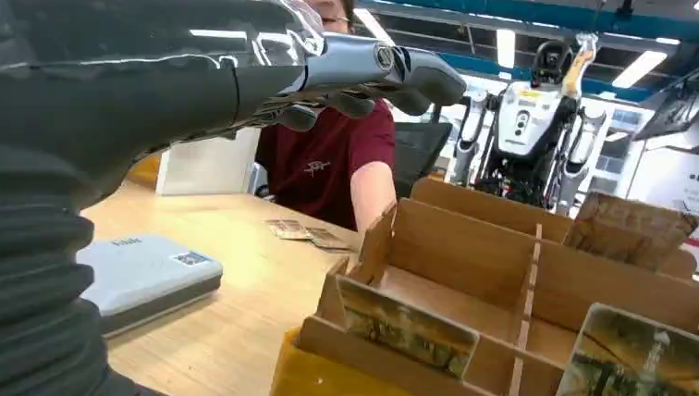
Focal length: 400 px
Query: From the camera, how far is the point at (603, 260)?
Result: 0.222 metres.
Query: Is the point at (681, 264) out past 0.4 metres from the camera? Answer yes or no.
Result: No.
Query: How far does the point at (590, 221) lie from the point of view of this shot?
Result: 0.215 metres.
Query: I want to know how far the point at (622, 228) is from the camera.
Result: 0.207 metres.
